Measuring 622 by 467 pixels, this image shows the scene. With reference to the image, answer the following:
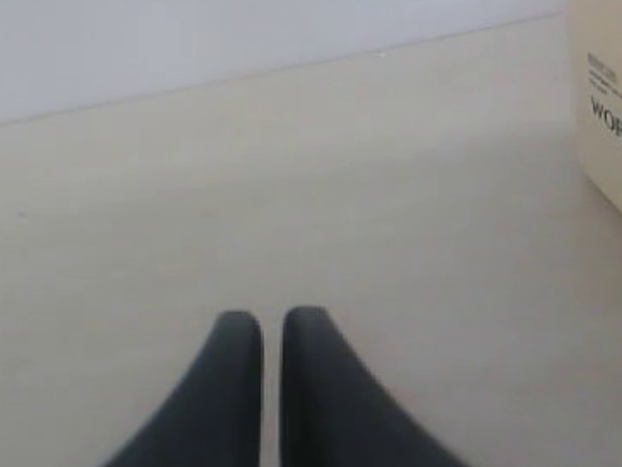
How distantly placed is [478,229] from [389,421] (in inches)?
15.09

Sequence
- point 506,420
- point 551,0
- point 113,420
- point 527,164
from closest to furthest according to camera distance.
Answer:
point 506,420, point 113,420, point 527,164, point 551,0

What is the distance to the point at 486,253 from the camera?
0.448 m

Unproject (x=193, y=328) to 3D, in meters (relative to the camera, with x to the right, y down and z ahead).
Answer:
(-0.062, 0.049, 0.440)

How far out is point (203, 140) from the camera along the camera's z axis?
0.618 meters

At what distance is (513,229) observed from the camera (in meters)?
0.460

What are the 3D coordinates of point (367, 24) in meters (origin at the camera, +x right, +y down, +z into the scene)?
(0.046, -0.171, 0.681)

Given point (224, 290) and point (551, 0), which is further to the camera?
point (551, 0)

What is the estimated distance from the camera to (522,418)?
357mm

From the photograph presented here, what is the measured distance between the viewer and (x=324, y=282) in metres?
0.452

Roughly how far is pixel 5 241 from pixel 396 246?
26.2cm

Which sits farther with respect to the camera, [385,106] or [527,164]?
[385,106]

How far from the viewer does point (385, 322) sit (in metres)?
0.418

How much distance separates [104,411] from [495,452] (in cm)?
18.1

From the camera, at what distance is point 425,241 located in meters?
0.465

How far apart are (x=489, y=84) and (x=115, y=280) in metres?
0.304

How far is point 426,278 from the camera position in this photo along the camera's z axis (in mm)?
439

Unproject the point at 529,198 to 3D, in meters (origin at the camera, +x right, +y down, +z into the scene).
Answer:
(0.123, -0.020, 0.482)

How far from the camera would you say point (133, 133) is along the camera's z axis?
64.7 cm

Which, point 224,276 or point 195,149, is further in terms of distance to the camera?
point 195,149

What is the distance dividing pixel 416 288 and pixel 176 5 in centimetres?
34.8

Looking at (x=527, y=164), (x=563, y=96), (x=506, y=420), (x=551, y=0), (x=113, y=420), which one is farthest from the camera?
(x=551, y=0)

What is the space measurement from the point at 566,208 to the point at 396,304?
11.6cm
